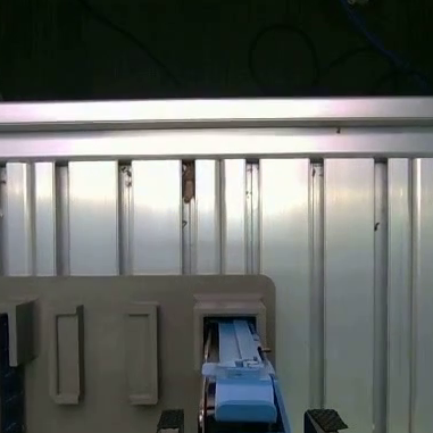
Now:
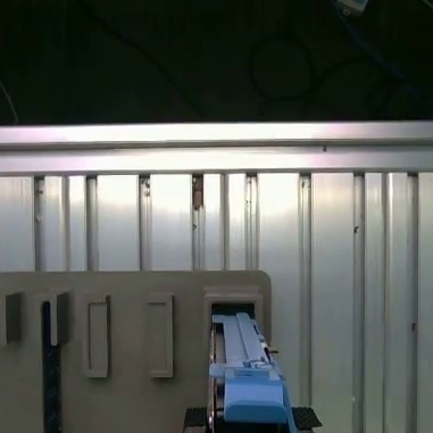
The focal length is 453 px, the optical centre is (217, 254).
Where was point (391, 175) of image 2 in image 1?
[419, 161]
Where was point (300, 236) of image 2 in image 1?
[310, 235]
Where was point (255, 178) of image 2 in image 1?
[256, 165]
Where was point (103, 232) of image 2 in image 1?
[76, 230]
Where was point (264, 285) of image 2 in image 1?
[267, 294]
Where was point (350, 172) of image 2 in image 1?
[370, 157]
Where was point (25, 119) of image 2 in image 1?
hidden
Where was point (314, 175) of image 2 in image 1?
[327, 161]
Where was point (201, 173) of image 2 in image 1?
[192, 159]
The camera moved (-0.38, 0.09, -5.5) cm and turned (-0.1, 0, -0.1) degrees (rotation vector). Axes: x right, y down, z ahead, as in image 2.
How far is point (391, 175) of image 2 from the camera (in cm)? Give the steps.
Match in image 1: (419, 161)
Lens distortion: small
Corrected for the turn = (419, 161) rotated by (0.1, 0, 0.1) degrees = (419, 161)
Shift in x = 419 − 391 = 28 px
Pixels from centre = 419 − 217 = 202 px
Depth = (focal length × move right − pixels from centre × move ahead) ÷ shift = (453 × (-0.38) − 202 × (-5.5)) ÷ 28 = (-172.14 − (-1111)) ÷ 28 = 938.86 ÷ 28 = 33.5 cm
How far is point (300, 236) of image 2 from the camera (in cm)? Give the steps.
Match in image 1: (310, 235)
Lens distortion: small
Corrected for the turn = (310, 235) rotated by (0.1, 0, 0.1) degrees = (310, 234)
Shift in x = 310 − 300 = 10 px
Pixels from centre = 310 − 217 = 93 px
Depth = (focal length × move right − pixels from centre × move ahead) ÷ shift = (453 × (-0.38) − 93 × (-5.5)) ÷ 10 = (-172.14 − (-511.5)) ÷ 10 = 339.36 ÷ 10 = 33.9 cm
